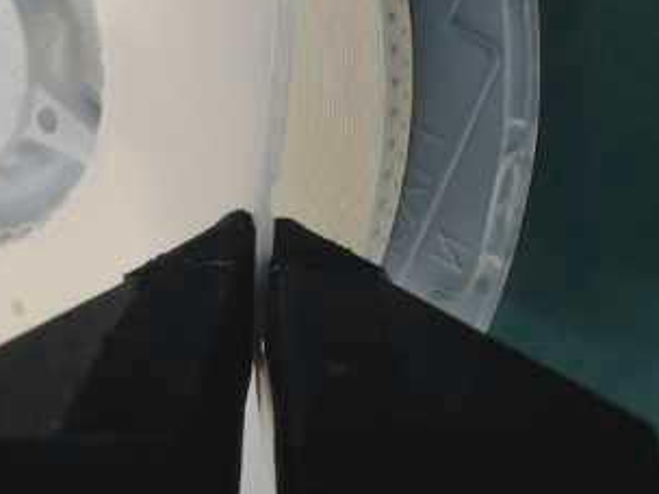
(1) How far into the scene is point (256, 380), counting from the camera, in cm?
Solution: Approx. 13.7 cm
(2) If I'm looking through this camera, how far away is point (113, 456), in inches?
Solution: Approx. 3.4 in
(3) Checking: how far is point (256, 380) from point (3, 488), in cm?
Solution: Approx. 5.7 cm
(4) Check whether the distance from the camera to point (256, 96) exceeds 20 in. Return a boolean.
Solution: False
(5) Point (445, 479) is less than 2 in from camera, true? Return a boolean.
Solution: False
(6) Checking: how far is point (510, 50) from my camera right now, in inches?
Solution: Approx. 6.5 in
